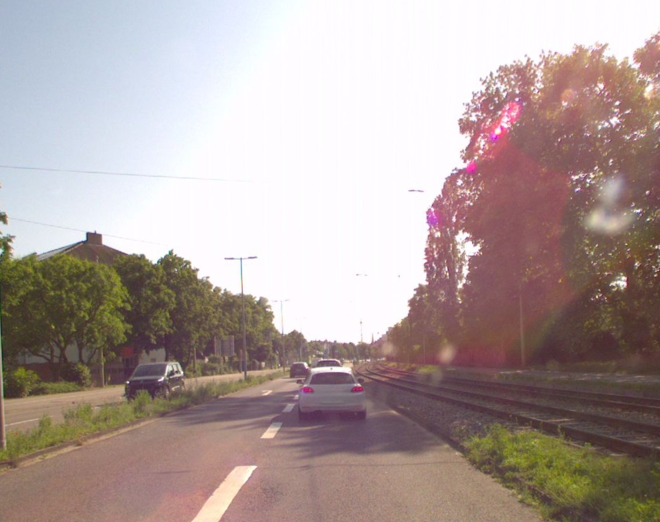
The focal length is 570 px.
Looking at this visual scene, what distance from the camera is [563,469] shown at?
618 cm

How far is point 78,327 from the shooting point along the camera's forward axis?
133 feet

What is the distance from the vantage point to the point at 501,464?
7.09m

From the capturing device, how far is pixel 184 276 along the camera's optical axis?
63.4m

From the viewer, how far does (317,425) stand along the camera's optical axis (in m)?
13.3

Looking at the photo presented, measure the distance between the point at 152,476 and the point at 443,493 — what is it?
13.3 ft

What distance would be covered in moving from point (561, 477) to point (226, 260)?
115 feet

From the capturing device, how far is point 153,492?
650 centimetres

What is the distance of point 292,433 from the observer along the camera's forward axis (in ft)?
39.1

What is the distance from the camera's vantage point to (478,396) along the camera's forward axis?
18988 millimetres

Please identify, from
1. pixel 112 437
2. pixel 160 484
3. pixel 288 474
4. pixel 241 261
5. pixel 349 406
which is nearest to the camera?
pixel 160 484

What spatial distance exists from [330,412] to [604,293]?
1083 inches

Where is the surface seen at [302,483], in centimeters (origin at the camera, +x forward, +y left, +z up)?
(675, 35, -273)

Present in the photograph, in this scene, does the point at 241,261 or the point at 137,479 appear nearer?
the point at 137,479

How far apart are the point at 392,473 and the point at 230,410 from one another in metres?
11.8

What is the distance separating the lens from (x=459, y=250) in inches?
2912

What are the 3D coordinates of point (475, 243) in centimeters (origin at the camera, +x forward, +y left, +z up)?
(3808, -955, 99)

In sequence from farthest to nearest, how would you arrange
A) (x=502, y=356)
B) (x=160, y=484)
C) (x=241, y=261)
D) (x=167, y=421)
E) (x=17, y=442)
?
1. (x=502, y=356)
2. (x=241, y=261)
3. (x=167, y=421)
4. (x=17, y=442)
5. (x=160, y=484)

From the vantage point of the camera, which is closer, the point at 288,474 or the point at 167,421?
the point at 288,474

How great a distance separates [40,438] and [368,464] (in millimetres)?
6334

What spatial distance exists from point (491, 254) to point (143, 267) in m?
33.5

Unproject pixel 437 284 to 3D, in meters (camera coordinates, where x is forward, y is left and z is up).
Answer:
(73.41, -13.79, -3.14)

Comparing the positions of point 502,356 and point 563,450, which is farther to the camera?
point 502,356
